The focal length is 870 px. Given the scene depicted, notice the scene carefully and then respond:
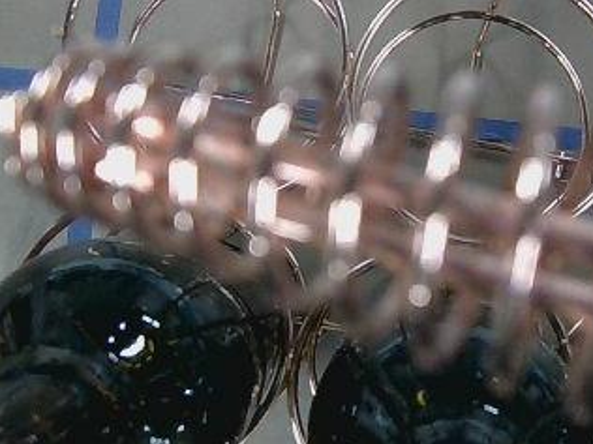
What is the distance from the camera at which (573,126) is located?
361 mm

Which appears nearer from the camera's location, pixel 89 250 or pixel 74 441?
pixel 74 441

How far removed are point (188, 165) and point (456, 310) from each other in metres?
0.07

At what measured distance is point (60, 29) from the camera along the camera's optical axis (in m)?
0.39

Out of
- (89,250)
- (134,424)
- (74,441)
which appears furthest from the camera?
(89,250)

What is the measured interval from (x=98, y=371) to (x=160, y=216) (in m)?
0.04

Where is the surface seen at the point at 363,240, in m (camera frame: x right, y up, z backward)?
(0.014, -0.004, -0.183)

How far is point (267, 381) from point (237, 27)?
0.19 metres

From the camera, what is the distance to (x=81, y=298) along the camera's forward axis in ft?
0.68

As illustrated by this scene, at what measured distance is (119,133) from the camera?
8.02 inches

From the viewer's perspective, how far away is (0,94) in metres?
0.39

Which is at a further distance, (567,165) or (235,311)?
(567,165)

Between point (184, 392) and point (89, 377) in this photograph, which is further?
point (184, 392)

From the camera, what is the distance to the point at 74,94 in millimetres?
214

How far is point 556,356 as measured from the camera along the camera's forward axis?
0.22 meters

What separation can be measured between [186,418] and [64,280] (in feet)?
0.14

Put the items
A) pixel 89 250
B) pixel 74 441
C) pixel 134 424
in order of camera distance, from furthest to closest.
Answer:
pixel 89 250, pixel 134 424, pixel 74 441

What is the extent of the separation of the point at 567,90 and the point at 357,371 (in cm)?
19.7

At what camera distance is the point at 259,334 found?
0.24 meters

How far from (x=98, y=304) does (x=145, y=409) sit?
2.7 centimetres

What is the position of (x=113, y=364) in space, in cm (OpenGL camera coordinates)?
(-3.9, -3.1, -19.6)

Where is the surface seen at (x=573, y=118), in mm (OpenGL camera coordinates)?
(119, 44, -361)

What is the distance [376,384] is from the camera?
0.703 ft
